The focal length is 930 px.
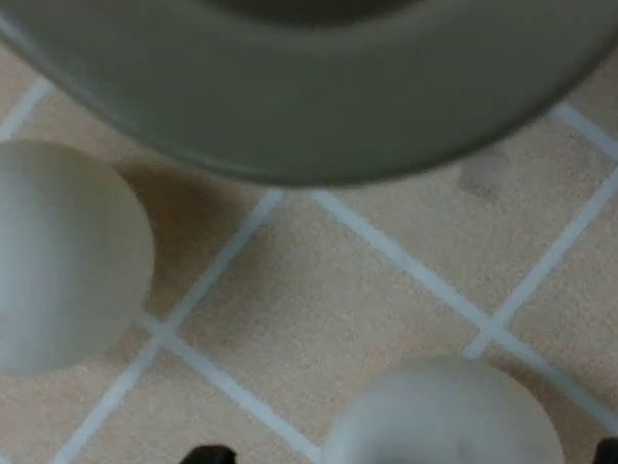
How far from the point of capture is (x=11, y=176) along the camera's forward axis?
149 millimetres

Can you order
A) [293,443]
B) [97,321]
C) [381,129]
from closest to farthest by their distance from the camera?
1. [381,129]
2. [97,321]
3. [293,443]

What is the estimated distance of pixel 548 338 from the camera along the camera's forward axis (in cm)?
16.9

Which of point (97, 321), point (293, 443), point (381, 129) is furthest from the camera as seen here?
point (293, 443)

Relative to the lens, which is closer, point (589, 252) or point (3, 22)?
point (3, 22)

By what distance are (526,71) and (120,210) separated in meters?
0.090

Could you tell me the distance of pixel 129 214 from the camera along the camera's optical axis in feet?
0.515

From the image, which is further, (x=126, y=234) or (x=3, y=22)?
(x=126, y=234)

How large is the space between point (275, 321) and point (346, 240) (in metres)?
0.020

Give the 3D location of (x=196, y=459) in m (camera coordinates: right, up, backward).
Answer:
(-0.013, -0.027, -0.111)

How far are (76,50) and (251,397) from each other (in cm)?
10.2

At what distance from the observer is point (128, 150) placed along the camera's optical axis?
0.594 ft

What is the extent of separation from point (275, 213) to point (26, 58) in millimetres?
91

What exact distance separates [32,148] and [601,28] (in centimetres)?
10.2

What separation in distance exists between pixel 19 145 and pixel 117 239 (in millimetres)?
22

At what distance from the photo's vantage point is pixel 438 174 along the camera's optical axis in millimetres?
172

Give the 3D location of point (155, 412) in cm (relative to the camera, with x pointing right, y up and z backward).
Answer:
(-2.9, -3.5, -18.0)

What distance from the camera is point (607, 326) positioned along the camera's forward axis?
168 mm

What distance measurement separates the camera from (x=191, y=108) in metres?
0.086

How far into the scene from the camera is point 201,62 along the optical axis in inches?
3.40

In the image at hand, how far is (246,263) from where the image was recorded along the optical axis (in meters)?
0.178

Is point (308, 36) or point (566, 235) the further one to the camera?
point (566, 235)

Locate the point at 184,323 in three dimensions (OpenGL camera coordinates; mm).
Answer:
(-24, -17, -179)
